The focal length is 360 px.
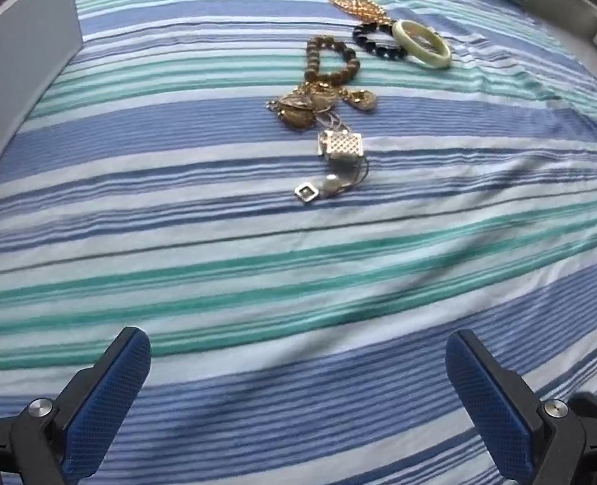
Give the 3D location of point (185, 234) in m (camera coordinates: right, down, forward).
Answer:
(-0.065, -0.004, 0.200)

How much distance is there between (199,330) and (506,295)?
0.645ft

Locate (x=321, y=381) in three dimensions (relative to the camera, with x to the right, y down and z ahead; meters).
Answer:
(0.011, 0.070, 0.172)

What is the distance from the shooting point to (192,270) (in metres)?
0.190

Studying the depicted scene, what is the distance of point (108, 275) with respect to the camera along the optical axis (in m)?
0.180

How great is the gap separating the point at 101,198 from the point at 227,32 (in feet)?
0.726

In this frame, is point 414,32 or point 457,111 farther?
point 414,32

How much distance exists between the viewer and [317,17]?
353 mm

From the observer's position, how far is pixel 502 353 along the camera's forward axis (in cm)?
19.1

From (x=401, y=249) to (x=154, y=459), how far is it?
18.4 centimetres

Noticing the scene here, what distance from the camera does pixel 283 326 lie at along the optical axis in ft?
0.602

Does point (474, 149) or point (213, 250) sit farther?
point (474, 149)

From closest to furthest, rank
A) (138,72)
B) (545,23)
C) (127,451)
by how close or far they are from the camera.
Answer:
(127,451)
(138,72)
(545,23)

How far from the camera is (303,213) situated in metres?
0.220

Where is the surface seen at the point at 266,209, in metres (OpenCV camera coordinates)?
(-0.020, -0.020, 0.216)

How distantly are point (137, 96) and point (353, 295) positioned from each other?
0.224 m

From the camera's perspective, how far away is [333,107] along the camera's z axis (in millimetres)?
275

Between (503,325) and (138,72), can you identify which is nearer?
(503,325)

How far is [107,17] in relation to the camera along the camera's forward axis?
0.312 m

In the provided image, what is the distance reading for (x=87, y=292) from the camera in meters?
0.173

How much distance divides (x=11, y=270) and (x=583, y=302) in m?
0.414

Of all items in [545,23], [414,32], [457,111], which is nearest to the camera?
[457,111]

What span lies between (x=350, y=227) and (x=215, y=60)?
0.198m
